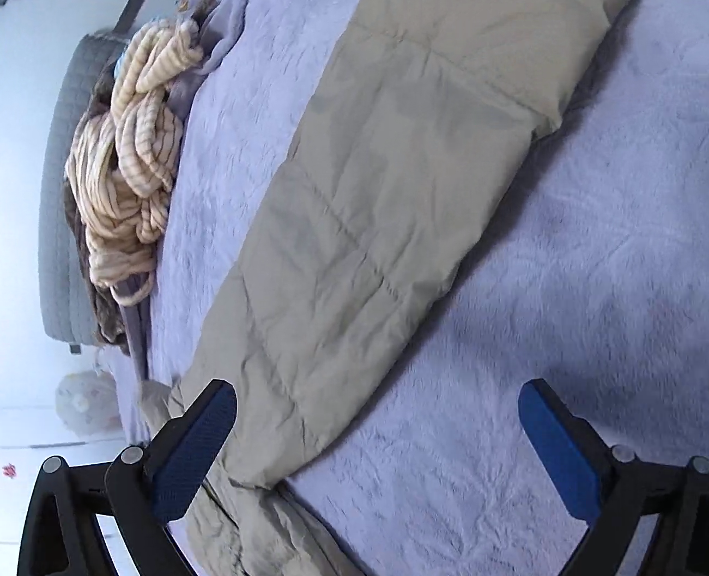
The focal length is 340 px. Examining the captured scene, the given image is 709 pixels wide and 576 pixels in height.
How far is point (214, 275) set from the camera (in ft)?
1.095

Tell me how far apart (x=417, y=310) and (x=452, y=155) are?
0.217ft

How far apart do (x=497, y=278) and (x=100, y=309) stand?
29.67 inches

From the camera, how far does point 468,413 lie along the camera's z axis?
13.0 cm

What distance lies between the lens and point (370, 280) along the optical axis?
5.99 inches

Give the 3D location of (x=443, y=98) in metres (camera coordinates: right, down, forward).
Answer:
(0.037, -0.083, 0.126)

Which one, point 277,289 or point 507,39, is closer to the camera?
point 507,39

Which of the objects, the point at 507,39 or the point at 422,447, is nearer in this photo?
the point at 507,39

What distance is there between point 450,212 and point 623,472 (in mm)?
108

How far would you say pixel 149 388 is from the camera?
41.8cm

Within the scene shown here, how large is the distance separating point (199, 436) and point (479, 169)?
13.0cm

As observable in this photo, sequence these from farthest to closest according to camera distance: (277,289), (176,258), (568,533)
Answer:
1. (176,258)
2. (277,289)
3. (568,533)

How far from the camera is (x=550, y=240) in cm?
10.6

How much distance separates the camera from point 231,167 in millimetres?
302

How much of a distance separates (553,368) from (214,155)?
381 mm

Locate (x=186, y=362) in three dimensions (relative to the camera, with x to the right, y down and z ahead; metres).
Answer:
(-0.233, 0.102, 0.417)

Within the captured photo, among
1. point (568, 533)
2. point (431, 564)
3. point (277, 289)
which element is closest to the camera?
point (568, 533)

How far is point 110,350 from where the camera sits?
130.7 cm

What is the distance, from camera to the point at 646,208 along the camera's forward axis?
0.257 ft

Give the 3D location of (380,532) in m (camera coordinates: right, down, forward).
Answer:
(0.013, 0.147, 0.164)

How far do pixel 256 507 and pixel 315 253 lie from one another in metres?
0.202

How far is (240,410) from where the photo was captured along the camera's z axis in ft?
0.763

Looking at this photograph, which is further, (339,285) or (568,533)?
(339,285)
